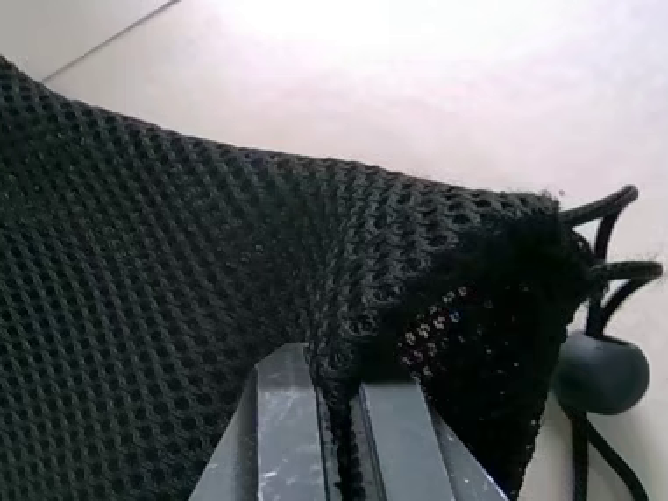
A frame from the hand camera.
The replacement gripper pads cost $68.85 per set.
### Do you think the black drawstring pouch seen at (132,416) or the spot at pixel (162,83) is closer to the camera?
black drawstring pouch seen at (132,416)

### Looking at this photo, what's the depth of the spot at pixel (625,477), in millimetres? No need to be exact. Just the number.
122

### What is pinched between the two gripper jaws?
Black mesh fabric

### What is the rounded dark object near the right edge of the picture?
A cord stopper bead

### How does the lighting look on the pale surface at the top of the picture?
It is very bright and washed out near the top centre.

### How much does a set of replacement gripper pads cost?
$68.85

